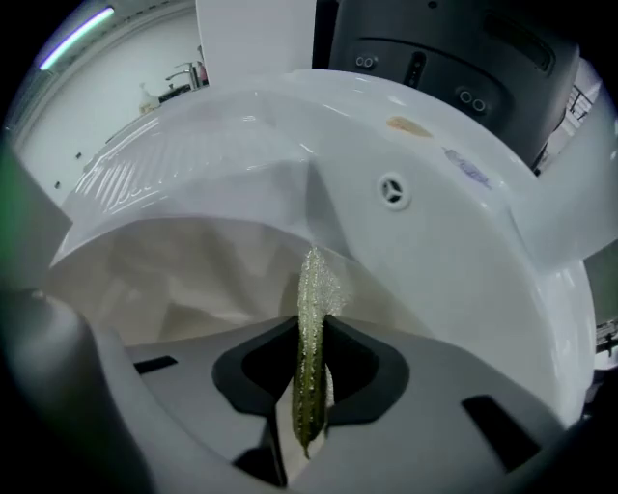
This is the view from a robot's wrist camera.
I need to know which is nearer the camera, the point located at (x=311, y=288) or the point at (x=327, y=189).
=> the point located at (x=311, y=288)
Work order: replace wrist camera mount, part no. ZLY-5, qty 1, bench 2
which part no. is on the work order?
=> ZLY-5
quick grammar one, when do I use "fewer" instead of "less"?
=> Use "fewer" with things you can count and "less" with things you can't.
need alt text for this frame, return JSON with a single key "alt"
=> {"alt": "Wrist camera view of a gripper with a long bumpy green item between its jaws, over a glossy white basin"}
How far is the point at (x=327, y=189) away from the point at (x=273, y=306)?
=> 5.4 inches
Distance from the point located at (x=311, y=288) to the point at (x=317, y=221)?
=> 3.5 inches
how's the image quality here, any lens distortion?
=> It's a wide fisheye view with strong curvature, dark corners and a somewhat soft picture.
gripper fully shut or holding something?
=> Partly closed, holding something
